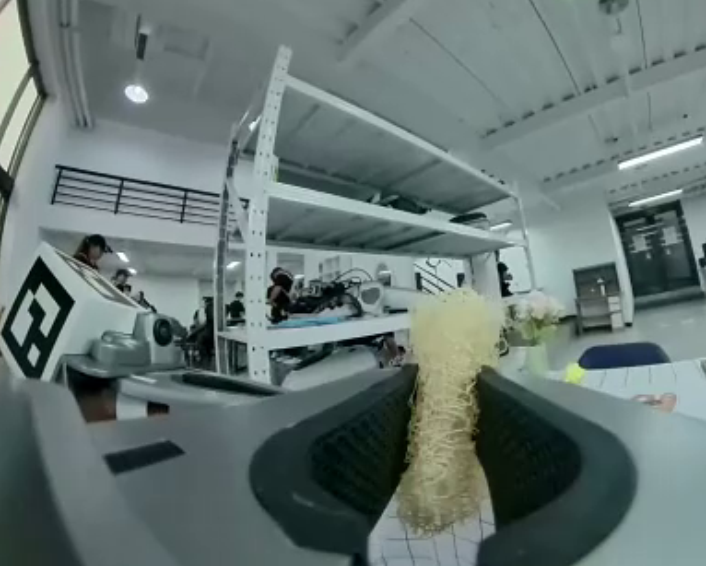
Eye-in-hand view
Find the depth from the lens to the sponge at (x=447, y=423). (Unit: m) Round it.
Around 0.1 m.
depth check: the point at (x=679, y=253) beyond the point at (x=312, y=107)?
Yes.
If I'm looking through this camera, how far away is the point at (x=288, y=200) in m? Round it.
Around 0.9 m.
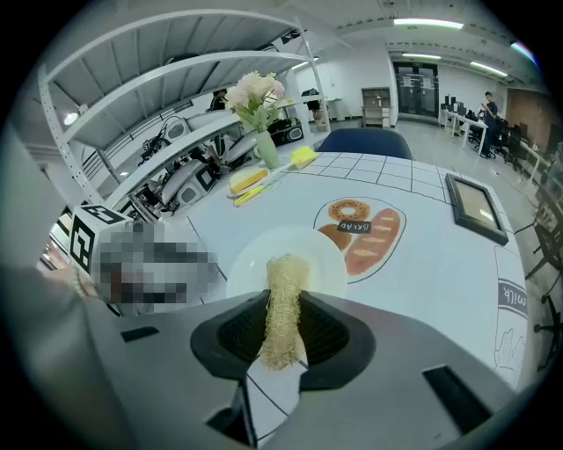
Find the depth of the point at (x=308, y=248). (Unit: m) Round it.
Around 0.2 m.
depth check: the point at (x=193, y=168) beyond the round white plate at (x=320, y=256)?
Yes.
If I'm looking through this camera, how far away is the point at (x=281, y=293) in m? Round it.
Around 0.1 m.
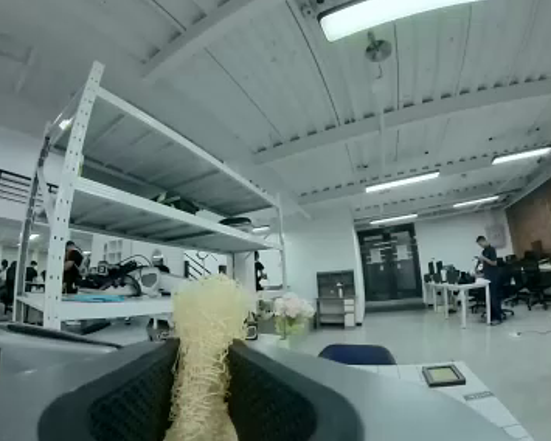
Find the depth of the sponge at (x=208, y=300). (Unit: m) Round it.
Around 0.1 m.
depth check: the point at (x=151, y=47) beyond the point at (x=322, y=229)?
No.
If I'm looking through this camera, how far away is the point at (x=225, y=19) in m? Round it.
Around 1.3 m.
